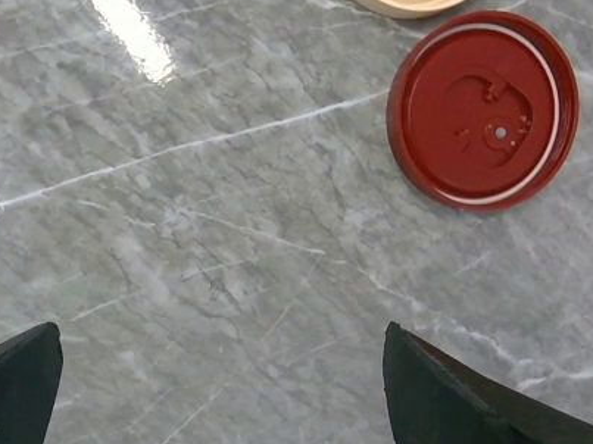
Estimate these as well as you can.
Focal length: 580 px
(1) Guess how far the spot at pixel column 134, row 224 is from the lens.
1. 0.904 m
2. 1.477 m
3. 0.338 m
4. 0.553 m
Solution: 3
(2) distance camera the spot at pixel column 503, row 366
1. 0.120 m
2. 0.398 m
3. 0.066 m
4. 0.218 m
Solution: 2
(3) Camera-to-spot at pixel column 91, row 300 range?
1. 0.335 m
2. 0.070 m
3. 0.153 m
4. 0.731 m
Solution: 1
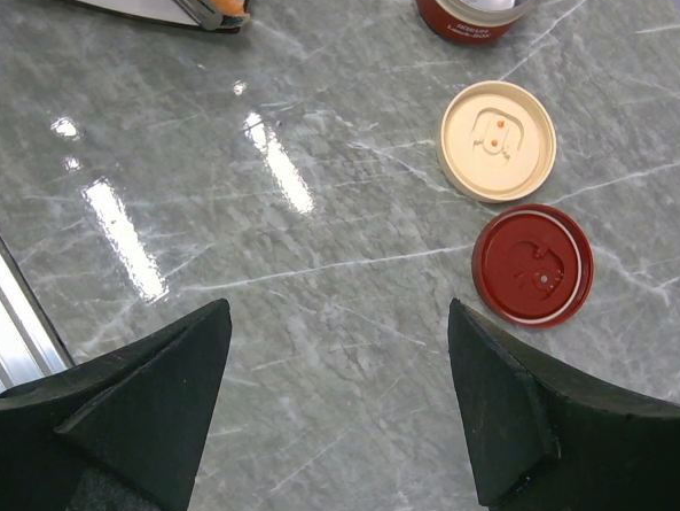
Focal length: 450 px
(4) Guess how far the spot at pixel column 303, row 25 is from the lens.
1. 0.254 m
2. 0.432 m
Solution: 2
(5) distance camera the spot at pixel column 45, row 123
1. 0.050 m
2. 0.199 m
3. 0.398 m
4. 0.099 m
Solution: 3
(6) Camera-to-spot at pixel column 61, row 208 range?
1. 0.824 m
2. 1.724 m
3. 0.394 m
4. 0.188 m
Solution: 3
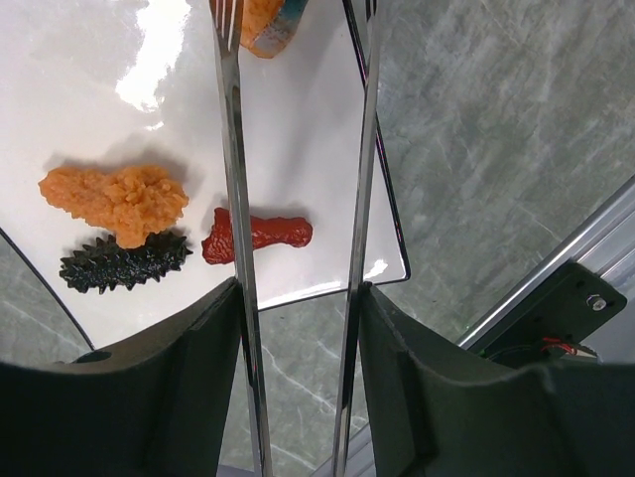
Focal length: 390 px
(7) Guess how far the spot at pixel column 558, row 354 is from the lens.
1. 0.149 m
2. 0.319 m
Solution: 2
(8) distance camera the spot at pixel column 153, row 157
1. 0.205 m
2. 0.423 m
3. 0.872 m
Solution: 1
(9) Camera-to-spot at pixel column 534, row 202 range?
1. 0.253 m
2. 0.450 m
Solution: 1
